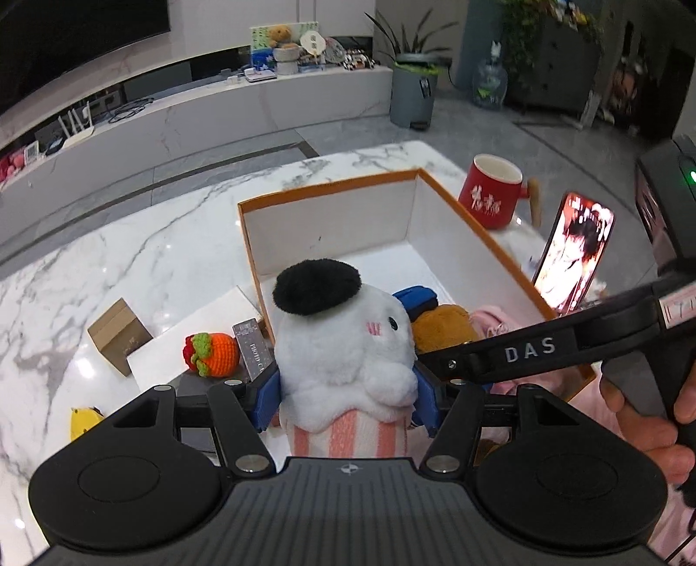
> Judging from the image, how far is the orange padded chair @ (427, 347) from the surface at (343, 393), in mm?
Not in this picture
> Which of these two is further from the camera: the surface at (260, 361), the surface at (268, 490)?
The surface at (260, 361)
